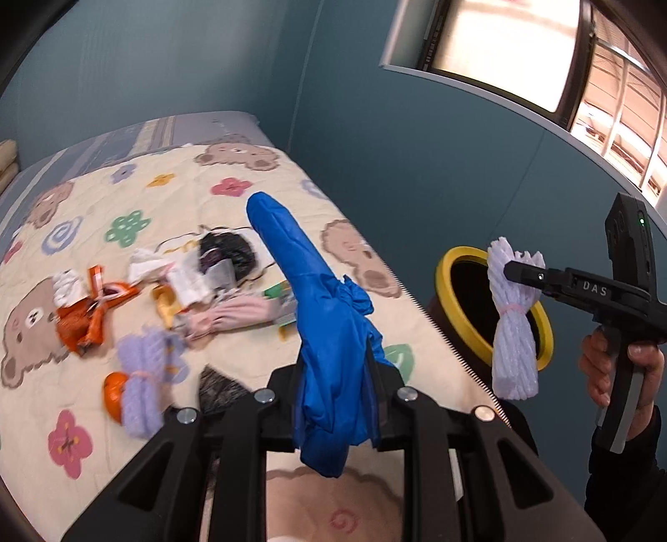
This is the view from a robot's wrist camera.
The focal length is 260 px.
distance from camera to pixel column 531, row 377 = 14.5 centimeters
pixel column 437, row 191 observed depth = 69.3 centimeters
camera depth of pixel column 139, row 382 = 17.1 centimeters
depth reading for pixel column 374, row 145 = 89.2 centimeters
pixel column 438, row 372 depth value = 27.5 centimeters
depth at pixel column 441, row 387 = 25.9 centimeters
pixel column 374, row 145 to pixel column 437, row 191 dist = 36.4 centimeters
